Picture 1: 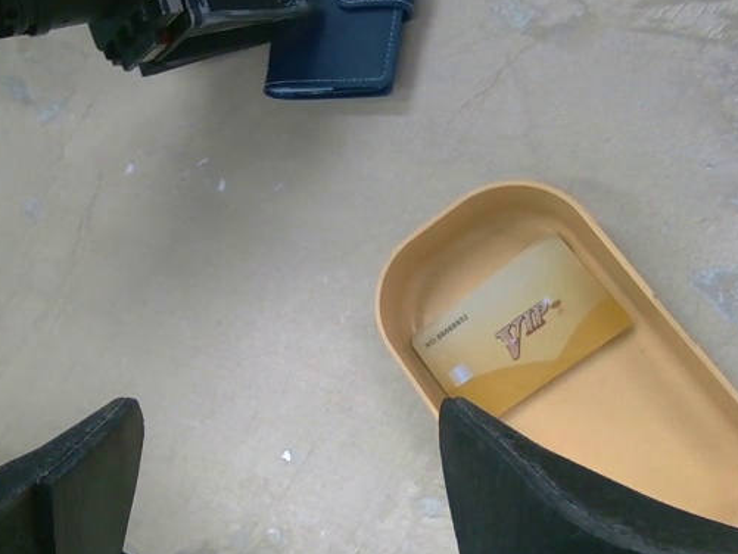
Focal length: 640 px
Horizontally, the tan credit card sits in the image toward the right.
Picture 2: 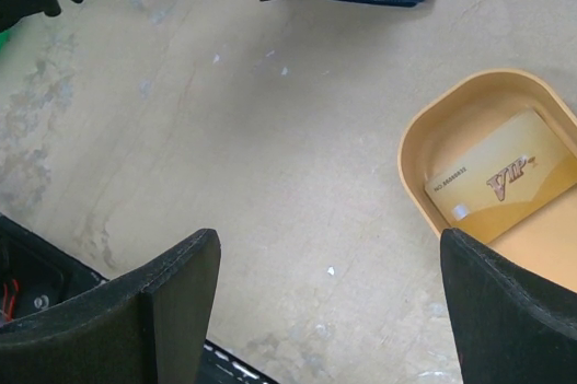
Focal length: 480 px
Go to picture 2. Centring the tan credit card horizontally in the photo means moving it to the left.
